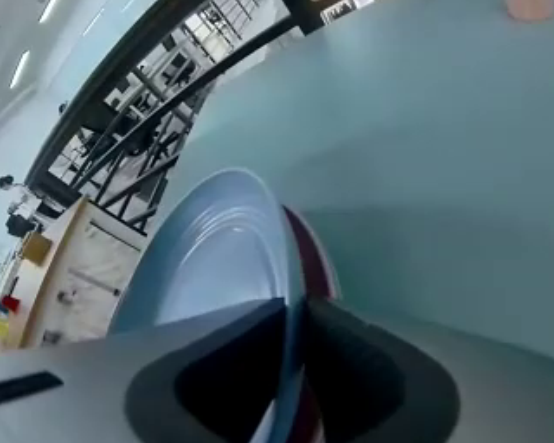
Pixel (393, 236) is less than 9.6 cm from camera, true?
nope

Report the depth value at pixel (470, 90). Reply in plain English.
From where the picture was taken, pixel (470, 90) is about 18.2 cm away.

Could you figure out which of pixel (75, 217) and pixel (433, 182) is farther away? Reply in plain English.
From the camera's viewpoint, the farther of pixel (75, 217) and pixel (433, 182) is pixel (75, 217).

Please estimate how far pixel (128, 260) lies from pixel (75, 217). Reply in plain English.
A string stretched from pixel (128, 260) to pixel (75, 217) would measure 137.4 cm.

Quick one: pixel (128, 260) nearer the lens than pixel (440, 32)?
nope

